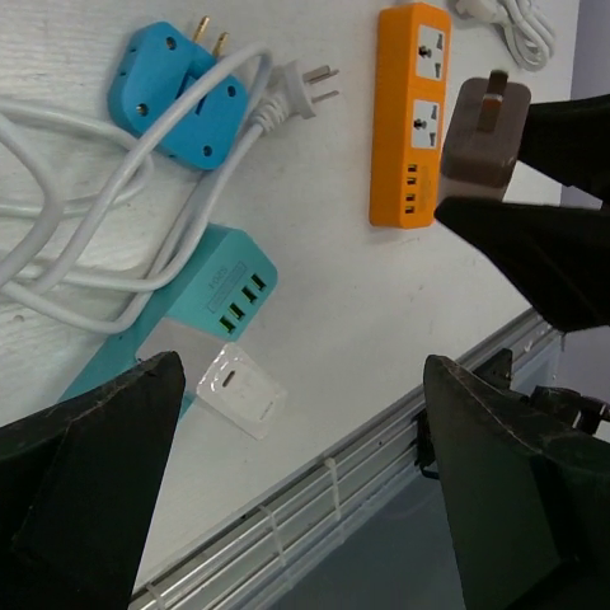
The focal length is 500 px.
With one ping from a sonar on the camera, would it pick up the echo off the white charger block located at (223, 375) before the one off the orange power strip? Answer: yes
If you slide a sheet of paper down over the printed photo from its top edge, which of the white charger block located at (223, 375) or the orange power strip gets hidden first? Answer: the orange power strip
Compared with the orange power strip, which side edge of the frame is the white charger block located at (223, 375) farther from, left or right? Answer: right
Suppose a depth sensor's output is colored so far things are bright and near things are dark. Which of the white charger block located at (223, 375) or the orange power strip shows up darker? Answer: the white charger block
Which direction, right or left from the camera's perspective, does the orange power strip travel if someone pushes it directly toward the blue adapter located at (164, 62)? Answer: left
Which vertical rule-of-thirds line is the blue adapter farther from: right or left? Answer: right
